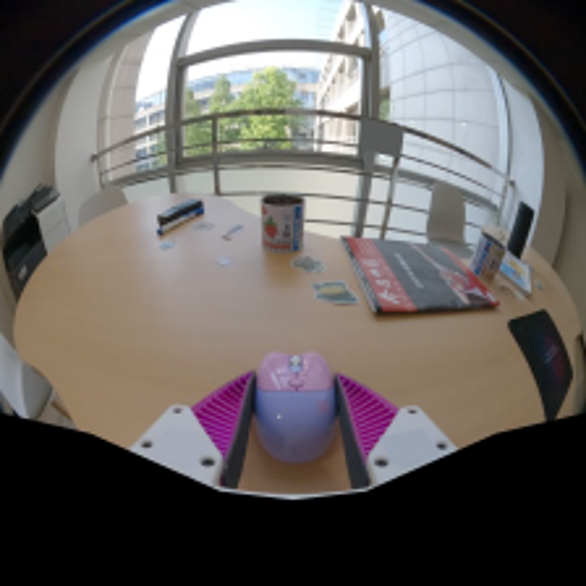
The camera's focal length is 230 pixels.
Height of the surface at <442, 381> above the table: 0 mm.
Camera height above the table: 189 mm.
